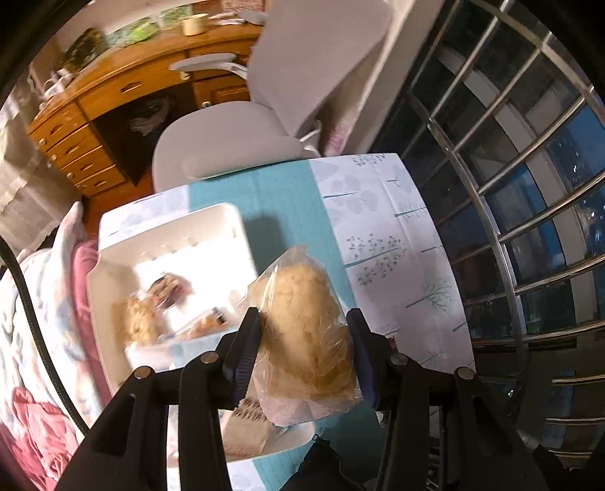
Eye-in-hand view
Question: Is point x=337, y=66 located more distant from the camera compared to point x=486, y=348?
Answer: No

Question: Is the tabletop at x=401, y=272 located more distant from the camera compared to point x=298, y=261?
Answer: Yes

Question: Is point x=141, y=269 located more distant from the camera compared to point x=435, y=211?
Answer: No

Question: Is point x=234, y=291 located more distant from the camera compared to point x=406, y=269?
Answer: No

